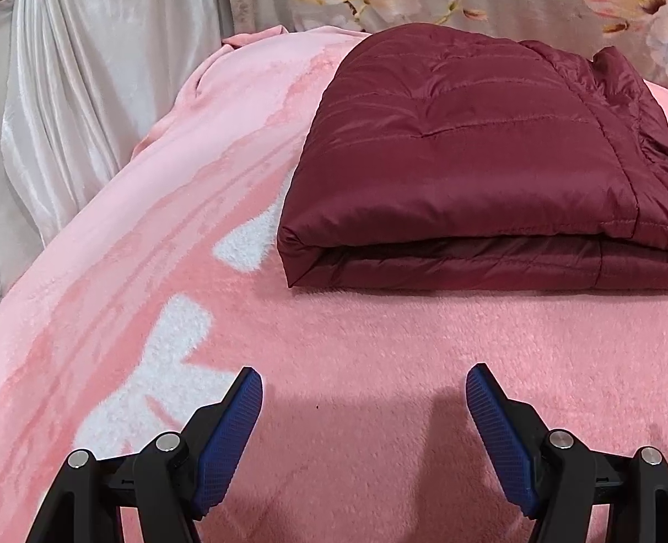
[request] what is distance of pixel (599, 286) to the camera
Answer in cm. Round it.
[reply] Somewhere near 13 centimeters.
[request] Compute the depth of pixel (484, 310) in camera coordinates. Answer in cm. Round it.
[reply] About 14 centimeters.
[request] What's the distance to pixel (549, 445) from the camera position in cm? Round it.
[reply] Roughly 6 centimeters.
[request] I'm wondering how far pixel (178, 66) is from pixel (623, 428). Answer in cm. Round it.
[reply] I get 71 centimeters.
